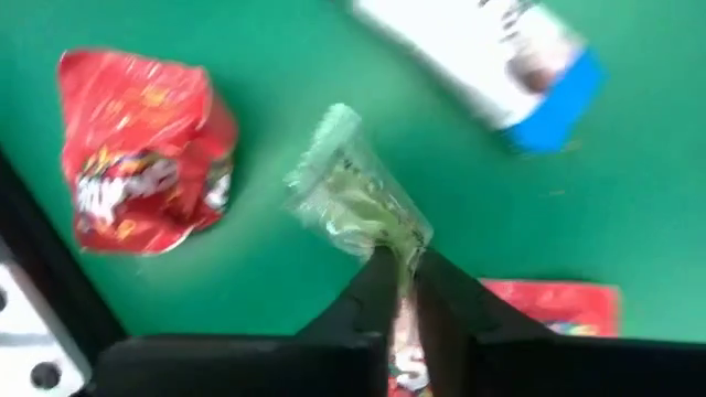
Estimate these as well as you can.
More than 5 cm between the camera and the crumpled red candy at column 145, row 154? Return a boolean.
true
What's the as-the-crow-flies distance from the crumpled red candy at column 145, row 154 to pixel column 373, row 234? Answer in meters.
0.07
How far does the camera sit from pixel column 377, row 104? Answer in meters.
0.11
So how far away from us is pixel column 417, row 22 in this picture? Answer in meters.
0.10
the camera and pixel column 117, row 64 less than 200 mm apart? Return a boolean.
true
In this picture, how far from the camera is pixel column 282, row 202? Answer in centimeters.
12
